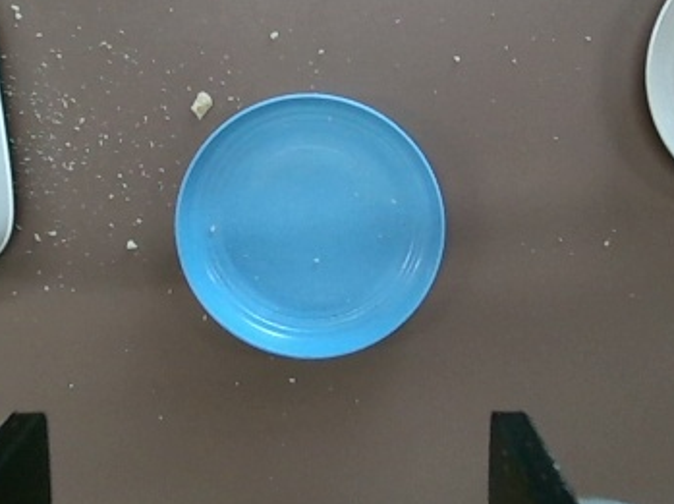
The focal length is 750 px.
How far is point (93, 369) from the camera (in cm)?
58.7
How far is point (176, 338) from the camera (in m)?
0.583
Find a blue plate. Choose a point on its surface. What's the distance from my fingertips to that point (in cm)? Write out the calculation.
Where the fingertips would meet: at (273, 428), depth ≈ 16.4 cm
Blue plate: at (309, 215), depth ≈ 56.5 cm
Ahead = object depth - fingertip depth = 56.5 - 16.4 = 40.1 cm
Right of the fingertips ≈ 0.3 cm
Down from the fingertips ≈ -1.0 cm
Straight-line distance = sqrt(ahead^2 + right^2 + down^2) = sqrt(40.1^2 + 0.3^2 + (-1.0)^2) = 40.1 cm
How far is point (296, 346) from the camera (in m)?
0.560
